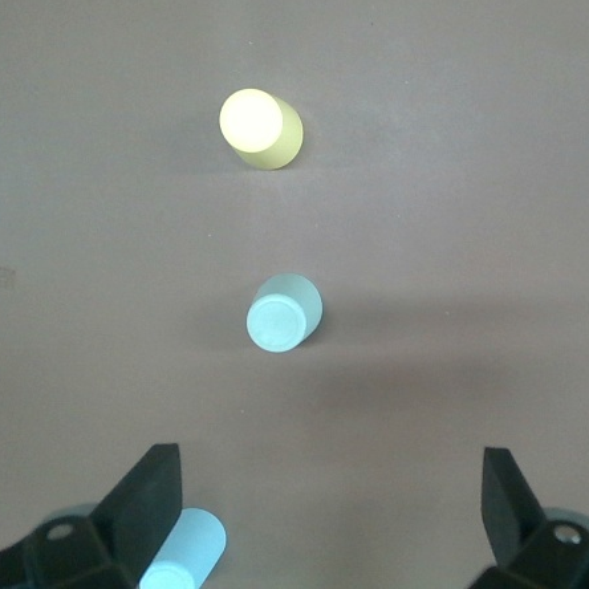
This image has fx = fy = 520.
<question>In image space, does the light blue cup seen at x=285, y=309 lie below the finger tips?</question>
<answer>No</answer>
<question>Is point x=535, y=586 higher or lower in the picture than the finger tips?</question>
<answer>Lower</answer>
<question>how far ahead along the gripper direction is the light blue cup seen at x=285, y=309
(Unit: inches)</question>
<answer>12.5 inches</answer>
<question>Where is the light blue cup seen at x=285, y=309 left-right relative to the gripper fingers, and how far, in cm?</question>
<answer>Left: 6.5 centimeters</answer>
